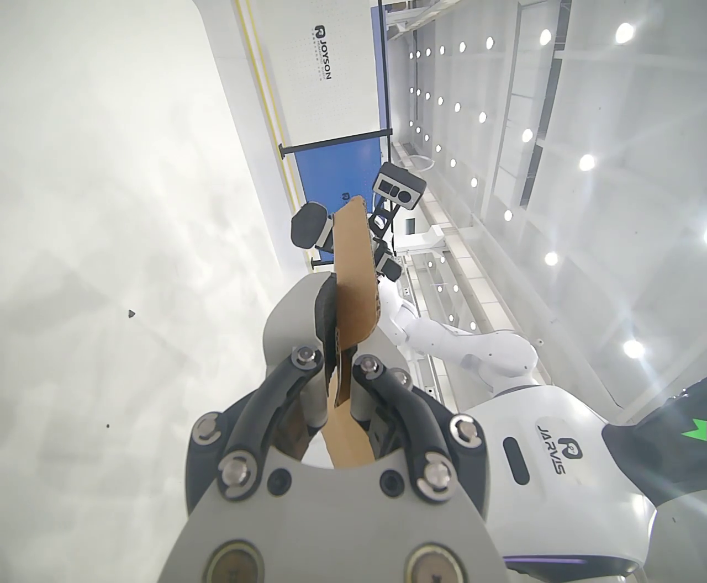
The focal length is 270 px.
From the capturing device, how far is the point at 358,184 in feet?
9.541

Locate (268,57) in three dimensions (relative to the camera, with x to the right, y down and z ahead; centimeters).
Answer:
(-61.0, -211.0, 222.2)

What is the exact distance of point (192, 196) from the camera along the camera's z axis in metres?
0.368

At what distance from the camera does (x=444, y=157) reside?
6.848 m

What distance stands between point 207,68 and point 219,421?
1.878 ft

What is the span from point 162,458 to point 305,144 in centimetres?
296.7

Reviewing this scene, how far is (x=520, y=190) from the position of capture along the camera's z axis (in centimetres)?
478.2

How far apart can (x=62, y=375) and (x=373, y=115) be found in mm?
2940

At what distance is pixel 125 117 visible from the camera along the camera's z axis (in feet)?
0.842

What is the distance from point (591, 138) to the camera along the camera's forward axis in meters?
3.346

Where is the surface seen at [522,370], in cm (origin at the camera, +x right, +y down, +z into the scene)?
(39.5, 15.8, 55.1)

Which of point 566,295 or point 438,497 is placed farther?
point 566,295

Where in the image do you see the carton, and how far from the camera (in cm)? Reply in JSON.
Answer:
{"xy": [353, 265], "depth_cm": 12.4}

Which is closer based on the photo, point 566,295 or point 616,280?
point 616,280

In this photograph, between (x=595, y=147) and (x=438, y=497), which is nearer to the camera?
(x=438, y=497)

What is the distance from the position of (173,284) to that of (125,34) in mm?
277

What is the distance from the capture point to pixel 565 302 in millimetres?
4167

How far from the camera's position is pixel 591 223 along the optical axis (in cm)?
358.7
